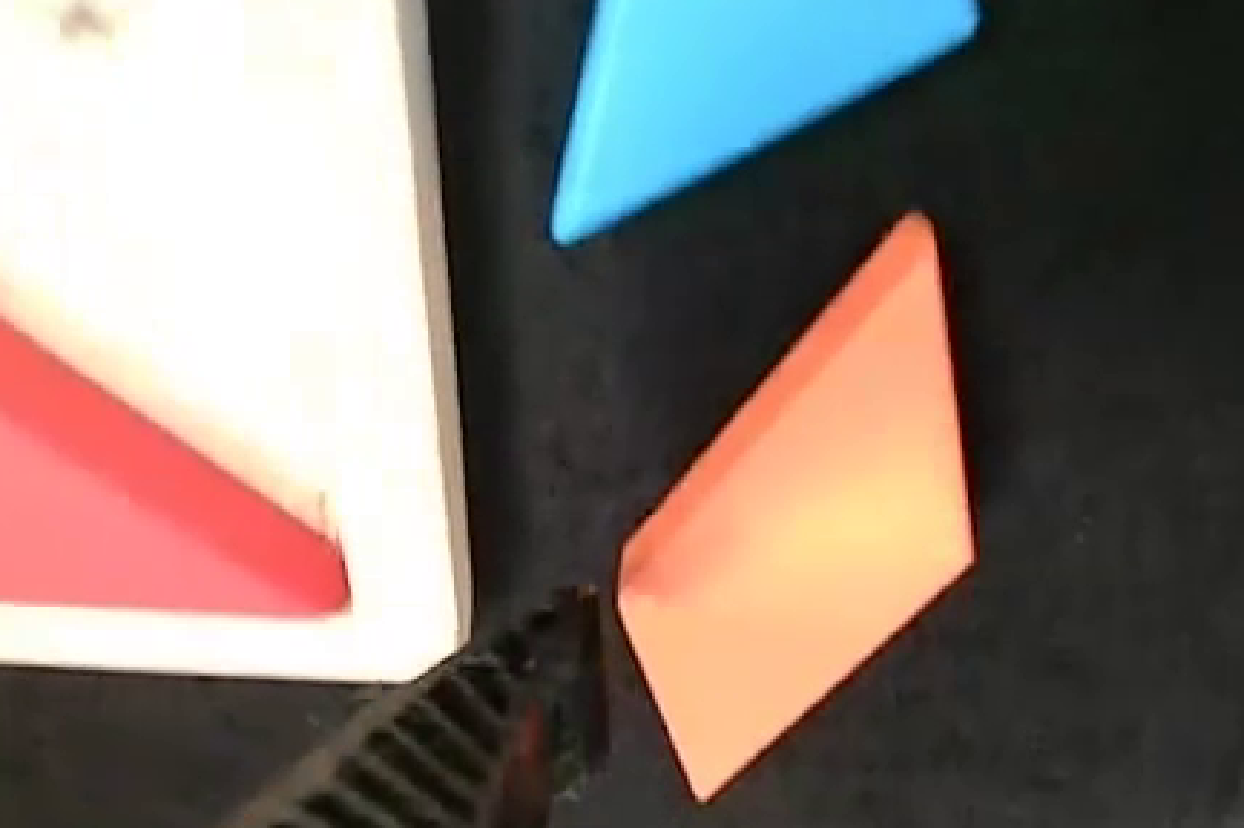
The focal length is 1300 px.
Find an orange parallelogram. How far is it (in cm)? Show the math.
Location: (805, 510)
Endpoints: (722, 432), (925, 605)
Size in pixels = sqrt((925 - 722)^2 + (605 - 432)^2) = 267 px
Physical size ≈ 2.6 cm
Depth = focal length * physical size / size in pixels = 1300 * 2.6 / 267 = 12.7 cm
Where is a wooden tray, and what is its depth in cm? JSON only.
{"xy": [429, 214], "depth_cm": 10.5}
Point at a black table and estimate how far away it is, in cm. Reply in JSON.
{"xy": [1196, 214], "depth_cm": 10.8}
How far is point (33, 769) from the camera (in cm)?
16.1
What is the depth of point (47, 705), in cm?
15.2
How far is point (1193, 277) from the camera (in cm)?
11.2
